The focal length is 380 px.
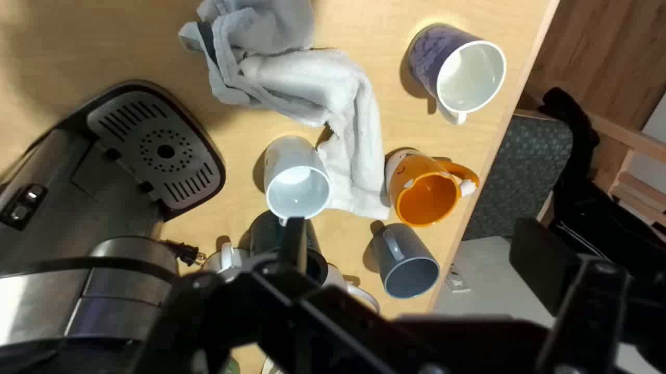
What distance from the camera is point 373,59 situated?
0.454 m

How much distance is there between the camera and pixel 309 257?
49.8 centimetres

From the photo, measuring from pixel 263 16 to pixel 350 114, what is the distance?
15.3 cm

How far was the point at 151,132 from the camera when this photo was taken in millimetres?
425

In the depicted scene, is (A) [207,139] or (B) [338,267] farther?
(B) [338,267]

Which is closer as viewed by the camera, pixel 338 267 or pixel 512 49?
pixel 512 49

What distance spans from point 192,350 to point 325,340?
0.095 ft

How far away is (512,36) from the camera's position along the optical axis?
0.479 meters

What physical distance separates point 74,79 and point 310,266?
34.2 centimetres

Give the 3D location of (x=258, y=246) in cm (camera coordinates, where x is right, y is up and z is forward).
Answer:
(-10.4, -7.9, 51.8)

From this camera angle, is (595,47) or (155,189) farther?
(595,47)

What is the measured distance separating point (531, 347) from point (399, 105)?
1.434 ft

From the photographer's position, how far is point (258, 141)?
0.486 metres

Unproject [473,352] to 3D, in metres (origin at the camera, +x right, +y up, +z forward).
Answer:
(0.031, -0.036, 0.085)

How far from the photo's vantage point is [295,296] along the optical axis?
0.318 ft

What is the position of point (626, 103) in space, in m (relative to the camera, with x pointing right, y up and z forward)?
(1.213, 0.358, 1.594)

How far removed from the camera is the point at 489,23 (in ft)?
1.511

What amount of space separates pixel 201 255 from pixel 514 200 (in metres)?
0.956

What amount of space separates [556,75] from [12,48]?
160.1 centimetres

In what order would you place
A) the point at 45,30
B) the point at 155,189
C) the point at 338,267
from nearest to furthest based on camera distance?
1. the point at 45,30
2. the point at 155,189
3. the point at 338,267

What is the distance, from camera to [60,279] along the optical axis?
0.702 ft

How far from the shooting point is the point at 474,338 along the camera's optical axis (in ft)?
0.291

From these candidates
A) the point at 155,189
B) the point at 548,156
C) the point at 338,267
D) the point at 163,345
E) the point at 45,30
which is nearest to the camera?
the point at 163,345
